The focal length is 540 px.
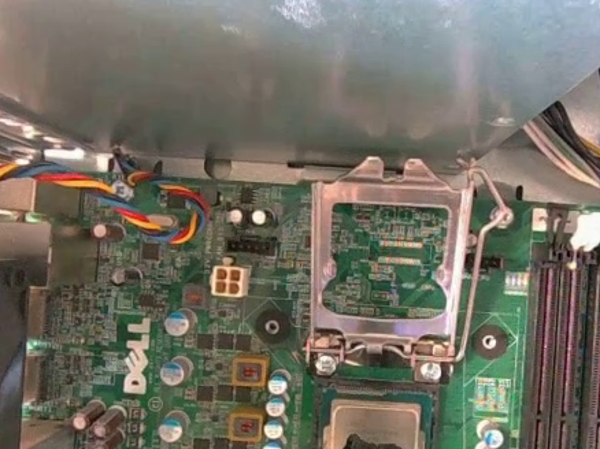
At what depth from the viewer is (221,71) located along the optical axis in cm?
10.6

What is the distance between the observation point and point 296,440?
186mm

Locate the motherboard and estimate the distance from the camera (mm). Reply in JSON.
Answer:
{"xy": [115, 371], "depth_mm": 194}

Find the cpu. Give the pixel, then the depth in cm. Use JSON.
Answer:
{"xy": [374, 429], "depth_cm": 17.7}

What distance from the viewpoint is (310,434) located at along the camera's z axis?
18.5 cm

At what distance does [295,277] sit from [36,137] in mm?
97

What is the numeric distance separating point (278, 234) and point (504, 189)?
0.08 metres

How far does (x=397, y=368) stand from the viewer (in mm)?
184

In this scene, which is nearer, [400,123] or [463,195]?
[400,123]

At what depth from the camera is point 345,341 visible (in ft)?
0.60

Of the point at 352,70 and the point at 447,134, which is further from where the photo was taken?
the point at 447,134

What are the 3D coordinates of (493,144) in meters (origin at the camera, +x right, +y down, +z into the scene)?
(0.052, -0.022, 0.144)

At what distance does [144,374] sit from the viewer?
0.19 meters

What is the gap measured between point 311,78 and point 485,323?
0.390ft

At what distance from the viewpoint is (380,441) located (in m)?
0.18

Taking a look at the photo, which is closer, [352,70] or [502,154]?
[352,70]

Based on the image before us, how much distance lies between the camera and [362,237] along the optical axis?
0.19 m

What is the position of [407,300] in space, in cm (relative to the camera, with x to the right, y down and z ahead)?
(3.8, 2.7, 18.6)

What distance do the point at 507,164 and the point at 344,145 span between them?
0.07 meters
